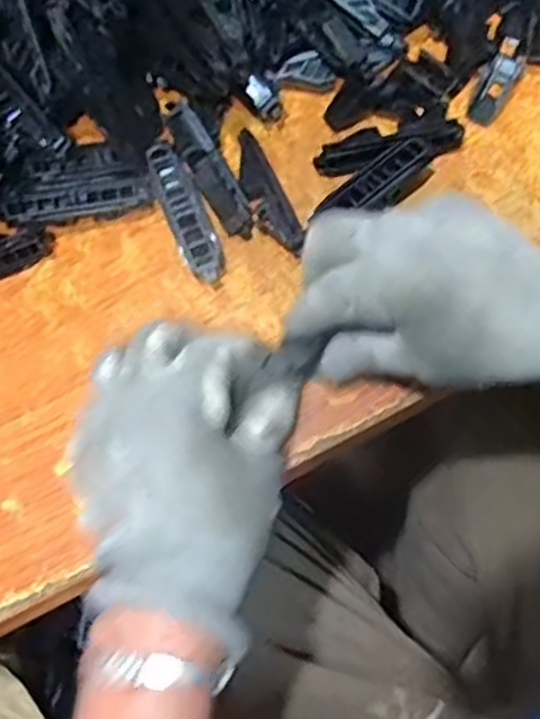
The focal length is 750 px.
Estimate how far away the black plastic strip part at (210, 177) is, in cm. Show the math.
Edges: (169, 102), (250, 238)
Physical size ≈ 8.6 cm
Size in pixels = √((250 - 169)² + (238 - 102)²) = 158 px
Distance from the camera = focal length × physical size / size in pixels = 750 × 8.6 / 158 = 40.8 cm
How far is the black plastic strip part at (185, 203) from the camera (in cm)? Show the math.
Edges: (155, 143), (216, 282)
Physical size ≈ 8.1 cm
Size in pixels = √((216 - 155)² + (282 - 143)²) = 152 px
Distance from the camera = focal length × physical size / size in pixels = 750 × 8.1 / 152 = 40.0 cm
